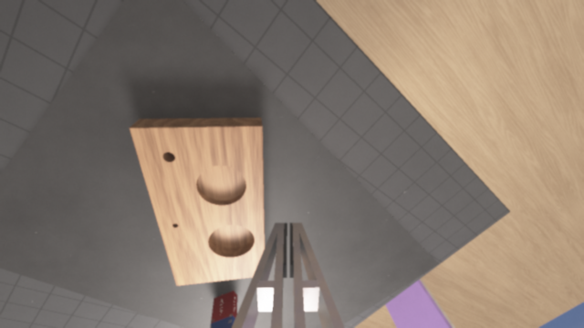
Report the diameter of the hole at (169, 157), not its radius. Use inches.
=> about 0.4 inches
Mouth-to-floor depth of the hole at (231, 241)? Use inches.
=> about 0.6 inches
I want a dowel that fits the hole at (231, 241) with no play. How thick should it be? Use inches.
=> about 2.0 inches
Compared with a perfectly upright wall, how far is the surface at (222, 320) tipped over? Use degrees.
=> about 0°
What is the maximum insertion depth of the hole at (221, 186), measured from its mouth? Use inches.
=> about 0.3 inches
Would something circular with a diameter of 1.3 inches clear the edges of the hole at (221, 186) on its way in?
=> yes
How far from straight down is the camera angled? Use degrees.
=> about 31°
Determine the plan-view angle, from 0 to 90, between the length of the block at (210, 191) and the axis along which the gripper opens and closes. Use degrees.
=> about 88°
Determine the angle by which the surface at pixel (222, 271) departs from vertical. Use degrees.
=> about 90°
